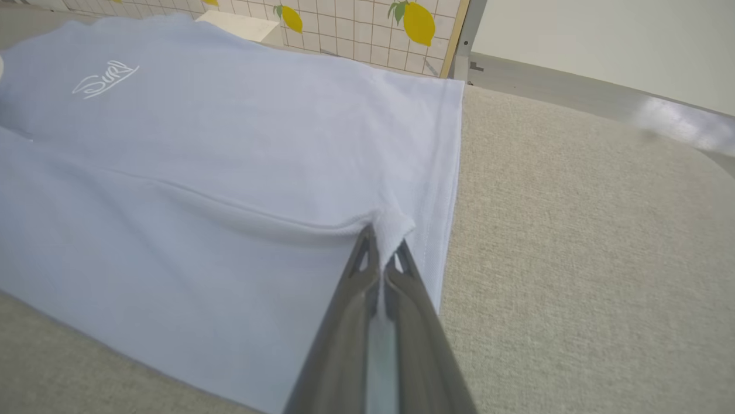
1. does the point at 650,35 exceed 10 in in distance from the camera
yes
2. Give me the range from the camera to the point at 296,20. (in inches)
That's 29.8 in.
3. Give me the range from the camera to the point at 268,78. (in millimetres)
Looks like 268 mm.
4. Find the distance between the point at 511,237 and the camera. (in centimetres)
19.2 cm or so.
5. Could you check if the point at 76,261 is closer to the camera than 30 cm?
yes
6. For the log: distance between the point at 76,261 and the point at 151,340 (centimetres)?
I get 6.8 cm.
